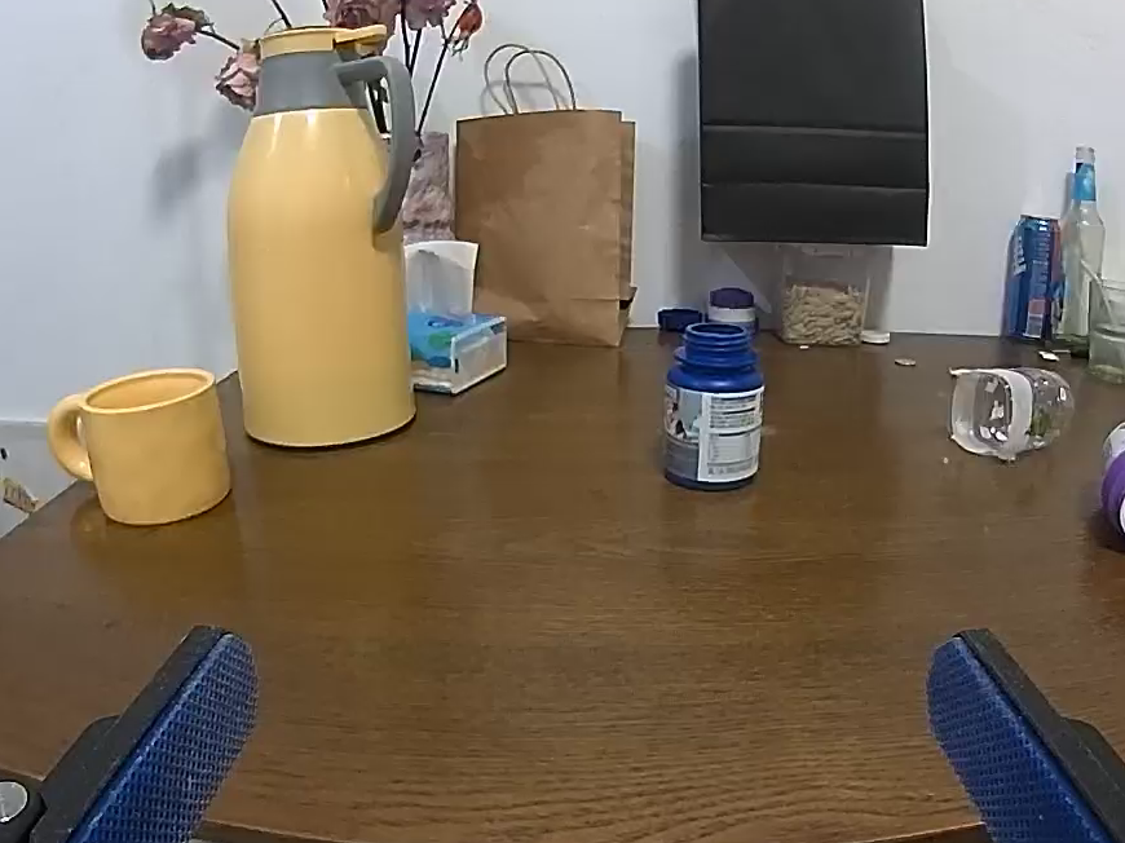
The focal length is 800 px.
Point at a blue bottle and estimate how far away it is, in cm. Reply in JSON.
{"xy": [713, 407], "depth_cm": 47.8}
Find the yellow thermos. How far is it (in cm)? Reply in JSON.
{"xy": [318, 246], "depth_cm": 51.9}
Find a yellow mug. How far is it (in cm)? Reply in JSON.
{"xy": [150, 444], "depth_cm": 42.3}
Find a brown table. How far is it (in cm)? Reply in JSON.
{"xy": [570, 653], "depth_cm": 33.5}
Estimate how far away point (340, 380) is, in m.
0.55
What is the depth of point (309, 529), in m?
0.44
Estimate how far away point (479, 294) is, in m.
0.90
